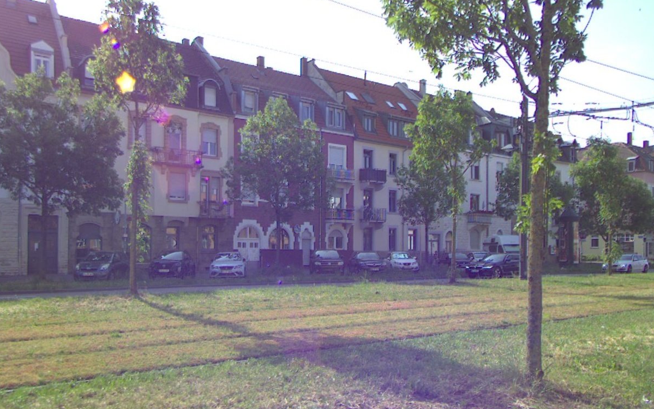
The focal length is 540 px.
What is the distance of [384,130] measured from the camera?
166 feet

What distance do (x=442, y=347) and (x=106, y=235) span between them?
30.0m

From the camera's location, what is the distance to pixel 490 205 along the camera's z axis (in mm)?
50389

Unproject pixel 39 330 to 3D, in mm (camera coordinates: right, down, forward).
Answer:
(-4683, 1959, 8148)

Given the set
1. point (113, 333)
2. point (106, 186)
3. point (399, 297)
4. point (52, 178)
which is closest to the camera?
point (113, 333)

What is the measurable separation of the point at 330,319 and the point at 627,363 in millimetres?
5097

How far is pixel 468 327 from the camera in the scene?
966 cm

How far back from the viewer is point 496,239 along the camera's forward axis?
45.2m

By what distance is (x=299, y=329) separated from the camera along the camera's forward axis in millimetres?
9171

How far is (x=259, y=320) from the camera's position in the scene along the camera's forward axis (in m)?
9.89

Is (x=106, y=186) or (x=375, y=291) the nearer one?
(x=375, y=291)

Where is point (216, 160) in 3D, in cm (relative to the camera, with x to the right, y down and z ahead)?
(-813, -312, 3885)

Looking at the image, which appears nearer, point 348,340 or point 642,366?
point 642,366

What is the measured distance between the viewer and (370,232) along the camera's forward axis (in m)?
48.8

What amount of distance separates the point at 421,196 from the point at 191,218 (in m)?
16.1

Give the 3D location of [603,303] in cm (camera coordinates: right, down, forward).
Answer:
(694, 245, 1462)

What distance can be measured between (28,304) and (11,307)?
1.26 feet

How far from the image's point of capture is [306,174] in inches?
1239

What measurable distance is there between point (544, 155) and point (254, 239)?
1459 inches

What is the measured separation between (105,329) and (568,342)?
282 inches

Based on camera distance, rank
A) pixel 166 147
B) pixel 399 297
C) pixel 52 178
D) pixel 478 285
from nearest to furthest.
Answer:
1. pixel 399 297
2. pixel 478 285
3. pixel 52 178
4. pixel 166 147

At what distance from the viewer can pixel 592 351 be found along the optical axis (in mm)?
7390

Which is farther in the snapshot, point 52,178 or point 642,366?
point 52,178
